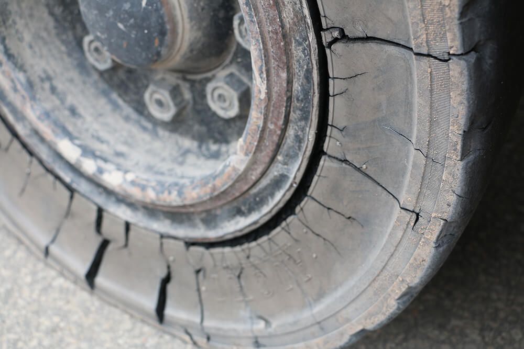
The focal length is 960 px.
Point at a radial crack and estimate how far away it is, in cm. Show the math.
Position in the image: (375, 182)
Opposite edges: (324, 153), (419, 216)
Size in the image = sqrt((419 - 324)**2 + (216 - 153)**2) = 114 px
Actual size ~ 6.7 cm
Distance = focal length * actual size / size in the image = 960 * 6.7 / 114 = 56.4 cm
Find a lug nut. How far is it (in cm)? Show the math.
Position in the image: (229, 94)
Opposite edges: (224, 71), (234, 117)
Size in the image = sqrt((234 - 224)**2 + (117 - 71)**2) = 47 px
Actual size ~ 3.1 cm
Distance = focal length * actual size / size in the image = 960 * 3.1 / 47 = 63.3 cm
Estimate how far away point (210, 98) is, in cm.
65.5
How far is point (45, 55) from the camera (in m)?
0.711
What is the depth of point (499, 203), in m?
0.769
